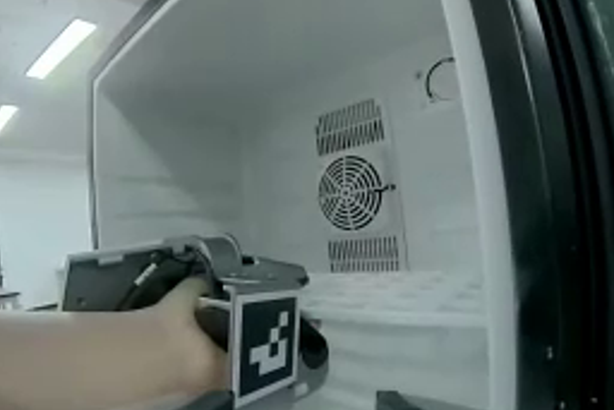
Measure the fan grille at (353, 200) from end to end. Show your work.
Actual size ≈ 7.9 cm
Endpoints: (353, 157), (353, 231)
Size in the image = 231 − 157 = 74 px
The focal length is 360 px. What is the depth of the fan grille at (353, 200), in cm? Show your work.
Distance = focal length × actual size / size in the image = 360 × 7.9 / 74 = 38.4 cm
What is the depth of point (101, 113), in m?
0.349
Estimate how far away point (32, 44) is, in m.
2.704
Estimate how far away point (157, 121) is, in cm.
39.1
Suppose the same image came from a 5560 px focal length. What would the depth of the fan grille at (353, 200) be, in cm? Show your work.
Distance = focal length × actual size / size in the image = 5560 × 7.9 / 74 = 593.6 cm
